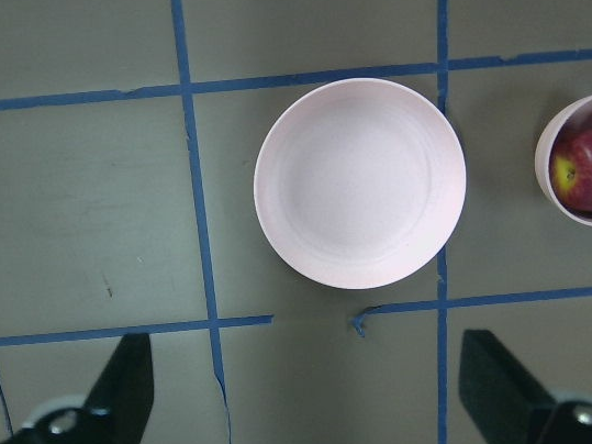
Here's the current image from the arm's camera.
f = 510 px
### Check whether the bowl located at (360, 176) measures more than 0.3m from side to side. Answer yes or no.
no

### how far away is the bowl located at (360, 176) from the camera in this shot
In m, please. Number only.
0.500

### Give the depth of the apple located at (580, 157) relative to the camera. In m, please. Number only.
0.449

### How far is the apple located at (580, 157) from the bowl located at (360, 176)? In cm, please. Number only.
19.1

